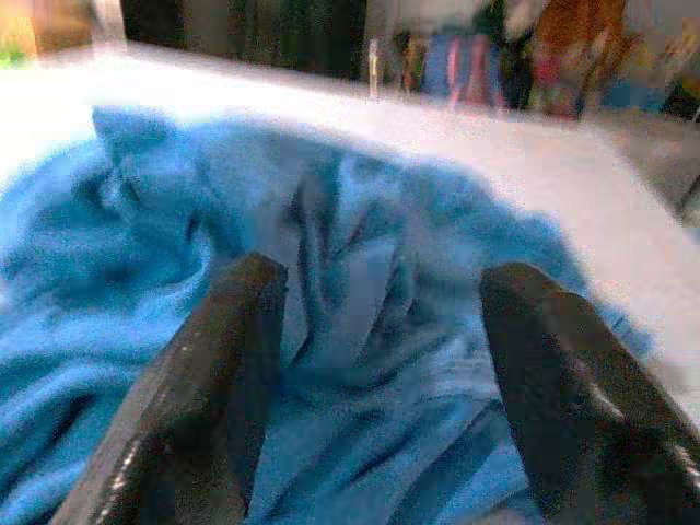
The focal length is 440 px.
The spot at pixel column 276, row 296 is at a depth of 91 mm.
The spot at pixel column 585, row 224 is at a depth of 346 mm.
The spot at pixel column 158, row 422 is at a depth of 57 mm.
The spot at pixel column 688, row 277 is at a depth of 291 mm.
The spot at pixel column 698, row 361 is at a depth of 222 mm.
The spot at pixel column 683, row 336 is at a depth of 237 mm.
